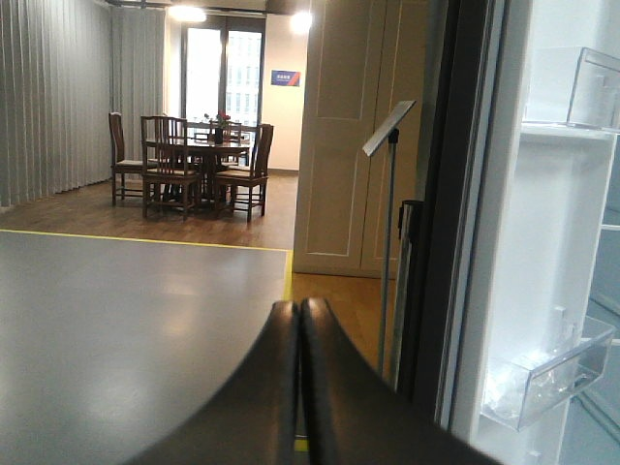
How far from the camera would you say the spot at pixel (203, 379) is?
196.3 cm

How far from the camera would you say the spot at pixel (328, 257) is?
348.8 cm

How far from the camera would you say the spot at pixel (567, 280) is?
77.9 cm

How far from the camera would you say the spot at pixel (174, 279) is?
314.0 cm

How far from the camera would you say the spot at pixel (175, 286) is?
301.7 cm

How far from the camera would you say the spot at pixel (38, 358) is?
205.7 cm

